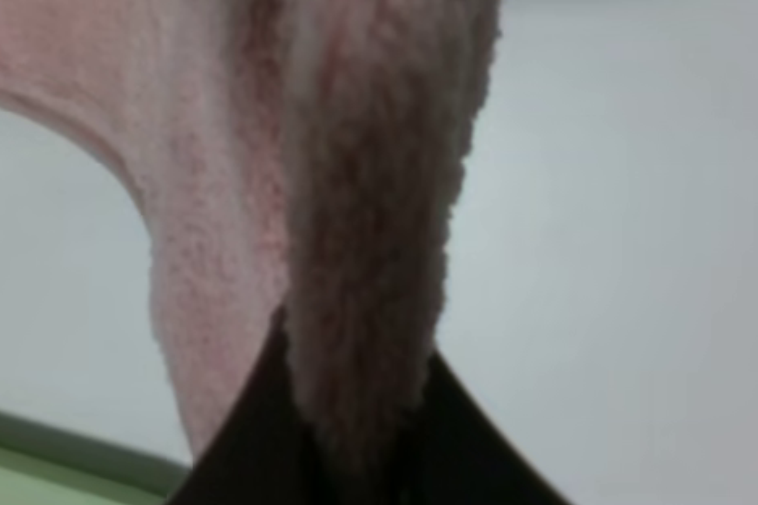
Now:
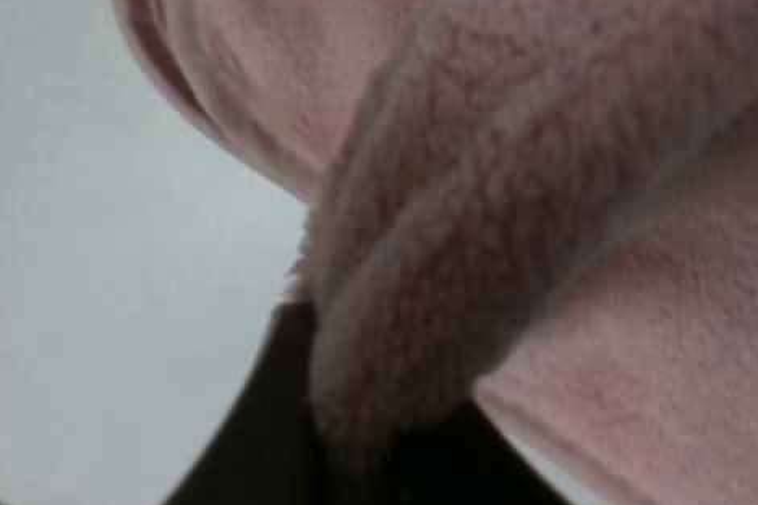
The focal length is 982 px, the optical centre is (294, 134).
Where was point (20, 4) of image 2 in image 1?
out of view
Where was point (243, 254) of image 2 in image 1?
out of view
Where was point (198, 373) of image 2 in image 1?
out of view
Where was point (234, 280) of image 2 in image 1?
out of view
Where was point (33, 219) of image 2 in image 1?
out of view
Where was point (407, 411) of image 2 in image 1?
on the gripper
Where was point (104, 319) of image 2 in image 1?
out of view
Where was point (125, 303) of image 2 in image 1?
out of view
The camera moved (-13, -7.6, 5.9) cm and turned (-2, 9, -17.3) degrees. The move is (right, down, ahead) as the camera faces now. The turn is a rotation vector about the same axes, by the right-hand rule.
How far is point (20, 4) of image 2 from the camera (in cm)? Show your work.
Same point in image 1: out of view, so can't triangulate
Estimated depth ≈ 20.1 cm
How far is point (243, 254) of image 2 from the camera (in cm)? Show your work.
Same point in image 1: out of view, so can't triangulate
Estimated depth ≈ 20.6 cm
